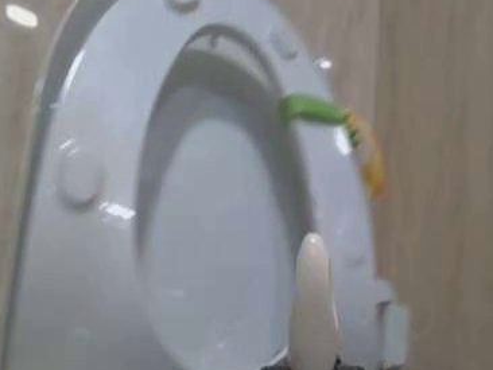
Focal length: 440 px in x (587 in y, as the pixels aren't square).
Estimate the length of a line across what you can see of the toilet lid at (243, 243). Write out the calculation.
Actual size ≈ 35.0 cm
Edges: (25, 217), (370, 259)
Size in the image = sqrt((370 - 25)^2 + (259 - 217)^2) = 348 px
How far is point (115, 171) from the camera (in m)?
0.396
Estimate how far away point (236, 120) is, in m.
0.569
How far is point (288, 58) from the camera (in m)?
0.553
